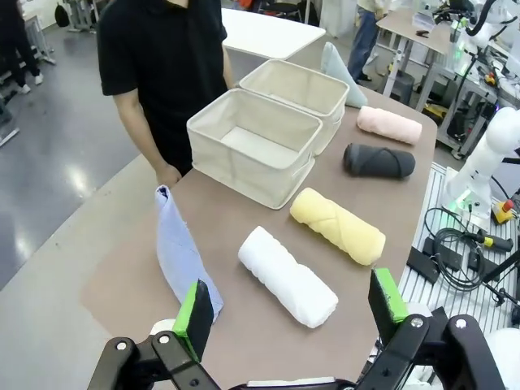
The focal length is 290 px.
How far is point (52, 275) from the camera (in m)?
1.40
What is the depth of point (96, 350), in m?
1.18
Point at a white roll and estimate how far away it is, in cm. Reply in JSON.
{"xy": [302, 292], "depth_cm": 51.3}
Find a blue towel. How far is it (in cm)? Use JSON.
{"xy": [177, 253], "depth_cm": 49.4}
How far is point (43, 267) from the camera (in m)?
1.42
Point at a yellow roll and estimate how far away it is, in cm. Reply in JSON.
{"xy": [356, 237], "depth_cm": 59.5}
